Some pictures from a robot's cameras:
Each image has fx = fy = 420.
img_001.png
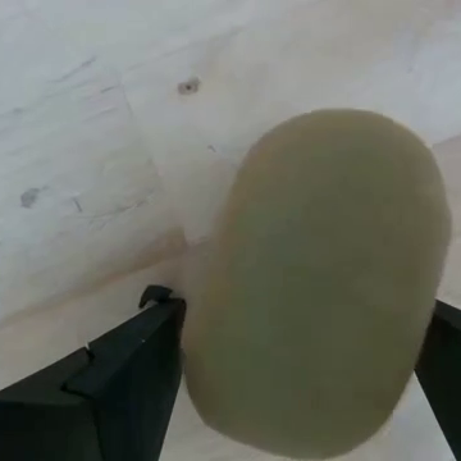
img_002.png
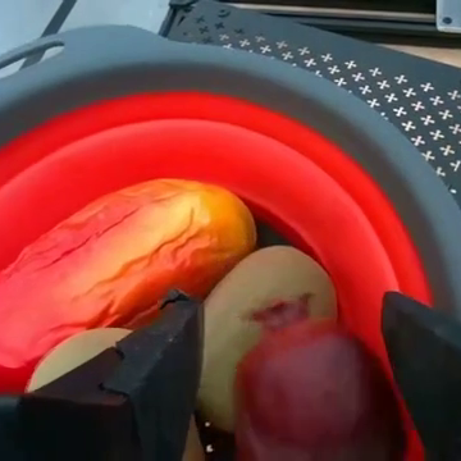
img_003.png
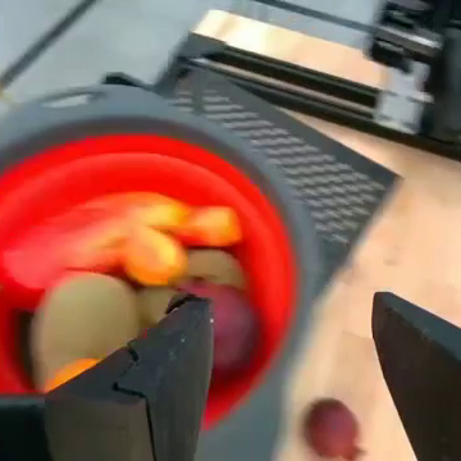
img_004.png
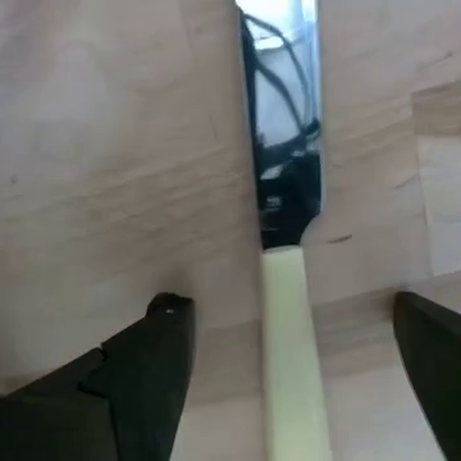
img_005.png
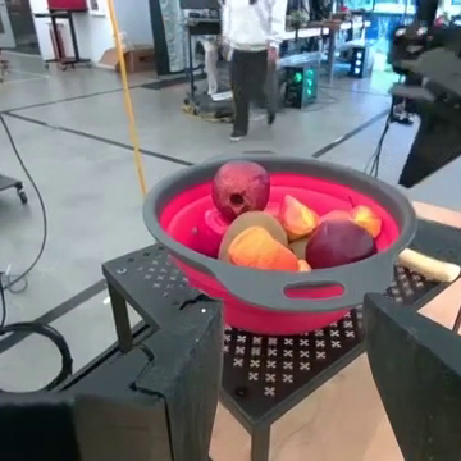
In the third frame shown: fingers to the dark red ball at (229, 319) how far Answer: 3.0 inches
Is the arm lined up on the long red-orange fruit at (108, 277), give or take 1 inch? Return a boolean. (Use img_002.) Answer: False
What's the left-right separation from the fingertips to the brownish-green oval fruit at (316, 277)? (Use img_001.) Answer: Right 0.1 inches
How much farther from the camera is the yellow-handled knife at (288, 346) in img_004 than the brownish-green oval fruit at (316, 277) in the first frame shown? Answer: 1.3 inches
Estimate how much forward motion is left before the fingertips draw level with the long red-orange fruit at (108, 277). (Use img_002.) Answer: 1.3 inches
